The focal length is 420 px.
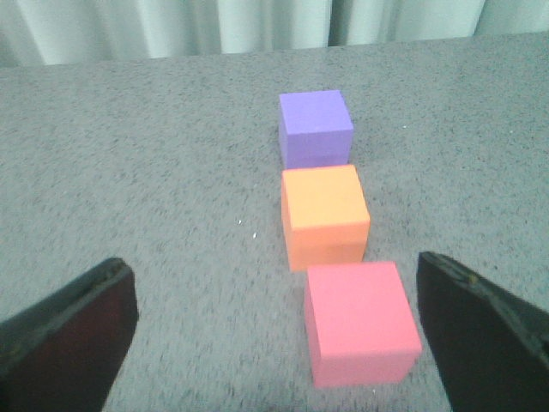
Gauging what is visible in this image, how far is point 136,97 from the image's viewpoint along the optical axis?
501 millimetres

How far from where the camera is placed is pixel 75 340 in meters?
0.076

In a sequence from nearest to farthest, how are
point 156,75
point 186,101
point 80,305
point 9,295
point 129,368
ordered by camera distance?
point 80,305
point 129,368
point 9,295
point 186,101
point 156,75

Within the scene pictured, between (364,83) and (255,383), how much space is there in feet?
1.215

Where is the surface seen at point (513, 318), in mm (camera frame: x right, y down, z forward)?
(41, 22, 73)

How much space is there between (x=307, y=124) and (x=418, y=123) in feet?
0.526

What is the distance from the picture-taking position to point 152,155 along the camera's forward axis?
43.4 centimetres

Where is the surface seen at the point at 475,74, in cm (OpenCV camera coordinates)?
(25.1, -14.1, 53.1)

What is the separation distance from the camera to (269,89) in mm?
512

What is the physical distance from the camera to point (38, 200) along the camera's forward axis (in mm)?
395

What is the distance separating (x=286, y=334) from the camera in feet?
1.010

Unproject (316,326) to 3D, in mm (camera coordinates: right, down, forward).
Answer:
(25, 84, 253)

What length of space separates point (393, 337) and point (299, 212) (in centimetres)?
10.5

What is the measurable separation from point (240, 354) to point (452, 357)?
23.1 cm

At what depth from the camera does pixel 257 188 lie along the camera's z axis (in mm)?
405

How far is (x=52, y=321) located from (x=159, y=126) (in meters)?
0.414

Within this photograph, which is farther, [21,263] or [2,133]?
[2,133]

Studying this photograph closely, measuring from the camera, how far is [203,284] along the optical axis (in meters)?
0.335

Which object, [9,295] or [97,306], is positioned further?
[9,295]

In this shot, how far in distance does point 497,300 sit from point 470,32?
24.52 inches

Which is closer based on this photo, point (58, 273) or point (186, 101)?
point (58, 273)

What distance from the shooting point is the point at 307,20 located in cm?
55.8

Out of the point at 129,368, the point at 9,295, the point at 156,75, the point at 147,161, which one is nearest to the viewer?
the point at 129,368
